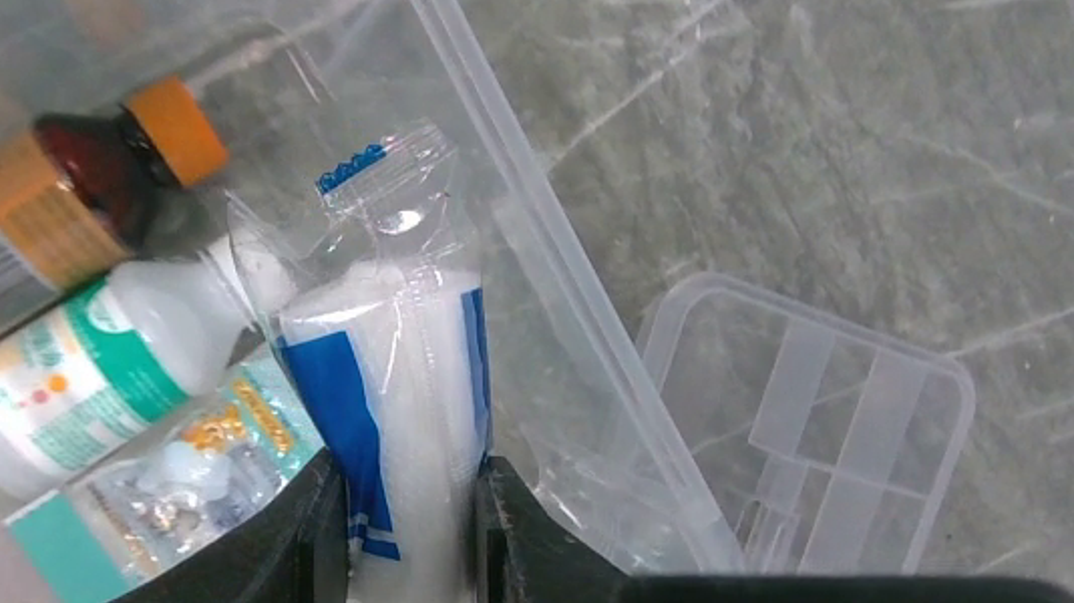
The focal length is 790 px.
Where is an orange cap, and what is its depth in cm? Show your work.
Pixel: (163, 107)
Opposite edges: (156, 146), (203, 112)
Apparent span = √((203 - 156)² + (146 - 112)²) = 58 px
Real span ≈ 1.6 cm
Depth = focal length × real span / apparent span = 790 × 1.6 / 58 = 21.8 cm
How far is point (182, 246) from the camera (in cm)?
26.0
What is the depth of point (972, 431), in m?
0.365
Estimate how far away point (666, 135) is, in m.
0.300
